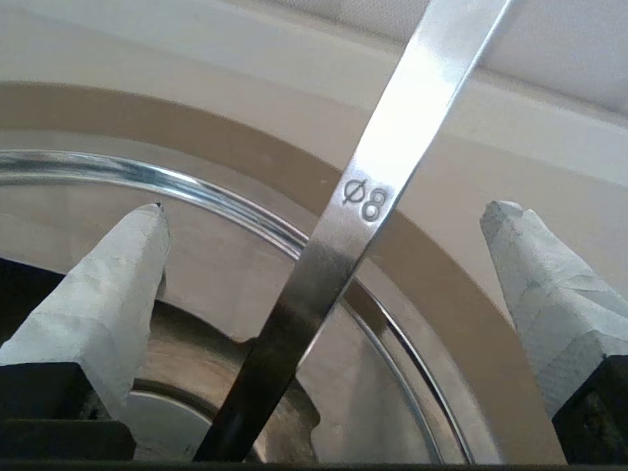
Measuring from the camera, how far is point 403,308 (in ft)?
0.570

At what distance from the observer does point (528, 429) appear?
6.10 inches

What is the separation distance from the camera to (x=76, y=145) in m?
0.166

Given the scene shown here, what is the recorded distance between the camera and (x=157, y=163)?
0.171 metres

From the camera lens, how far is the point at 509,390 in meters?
0.163

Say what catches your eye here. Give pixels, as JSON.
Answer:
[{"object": "rod", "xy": [368, 174]}, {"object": "collar", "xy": [461, 301]}]

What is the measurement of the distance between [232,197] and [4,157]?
0.085 metres

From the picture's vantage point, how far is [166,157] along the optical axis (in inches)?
6.81

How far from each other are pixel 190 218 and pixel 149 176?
23 mm

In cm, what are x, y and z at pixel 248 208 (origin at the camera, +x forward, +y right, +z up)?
(17.6, -2.7, 1.1)

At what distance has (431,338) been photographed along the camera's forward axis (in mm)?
168

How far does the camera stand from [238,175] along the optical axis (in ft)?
0.594

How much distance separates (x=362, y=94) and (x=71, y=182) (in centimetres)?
17.6

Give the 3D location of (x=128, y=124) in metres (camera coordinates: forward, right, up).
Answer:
(0.184, -0.081, 0.048)

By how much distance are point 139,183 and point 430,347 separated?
0.130m
